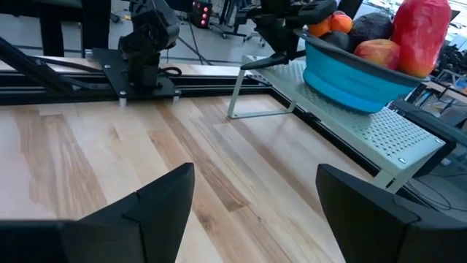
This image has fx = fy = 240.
How much reach is still needed along the approach axis to get level with the large red fruit at (422, 18)? I need it in mm.
Answer: Along where the gripper points, the separation between its tips and the large red fruit at (422, 18) is 246mm.
I'm trying to aim at the large red fruit at (422, 18) — tell me the sideways and up/down shift. I need it in mm.
Answer: The alignment correction needed for the large red fruit at (422, 18) in the gripper frame is 235mm to the right and 88mm up.
